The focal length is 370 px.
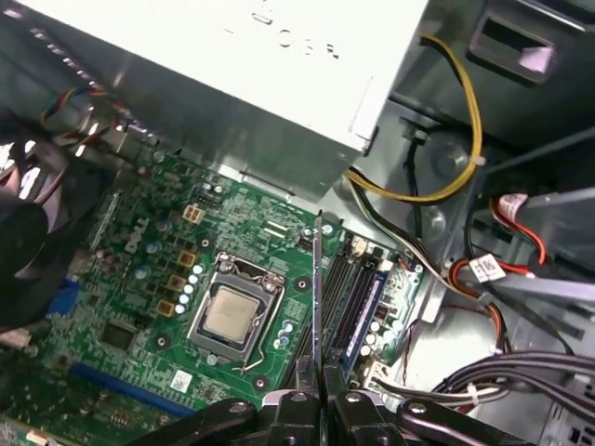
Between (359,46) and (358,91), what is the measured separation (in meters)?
0.016

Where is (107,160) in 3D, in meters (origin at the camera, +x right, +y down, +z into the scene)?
(-0.119, -0.043, 0.230)

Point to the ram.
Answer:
[317, 279]

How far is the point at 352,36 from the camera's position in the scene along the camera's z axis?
130 millimetres

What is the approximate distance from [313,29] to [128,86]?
0.094 metres

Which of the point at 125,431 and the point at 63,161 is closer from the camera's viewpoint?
the point at 63,161

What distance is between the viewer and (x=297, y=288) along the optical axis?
265mm

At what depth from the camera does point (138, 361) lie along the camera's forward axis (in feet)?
0.837

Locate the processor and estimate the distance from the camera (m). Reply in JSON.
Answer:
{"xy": [231, 313], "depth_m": 0.254}

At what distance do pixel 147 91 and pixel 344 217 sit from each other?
0.163m

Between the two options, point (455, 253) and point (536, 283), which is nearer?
point (536, 283)

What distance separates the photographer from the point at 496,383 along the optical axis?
0.211 metres

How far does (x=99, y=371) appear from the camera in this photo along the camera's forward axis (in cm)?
25.1

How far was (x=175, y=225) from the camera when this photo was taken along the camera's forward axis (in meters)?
0.262

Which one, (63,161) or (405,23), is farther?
(63,161)

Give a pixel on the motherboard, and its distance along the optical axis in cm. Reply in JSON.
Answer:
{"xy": [158, 242], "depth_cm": 26.1}

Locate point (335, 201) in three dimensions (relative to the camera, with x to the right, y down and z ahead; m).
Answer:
(0.029, -0.020, 0.281)

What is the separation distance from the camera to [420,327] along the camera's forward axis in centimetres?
28.1

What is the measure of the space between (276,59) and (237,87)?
0.017 meters

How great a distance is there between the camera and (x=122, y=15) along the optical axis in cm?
12.6
